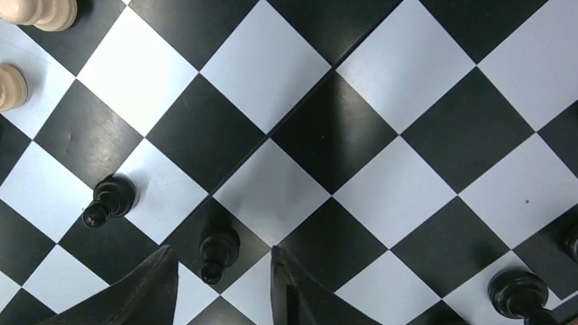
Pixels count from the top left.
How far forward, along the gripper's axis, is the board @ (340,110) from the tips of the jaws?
3.7 centimeters.

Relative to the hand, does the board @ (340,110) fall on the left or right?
Right.

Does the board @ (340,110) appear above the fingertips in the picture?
Yes.

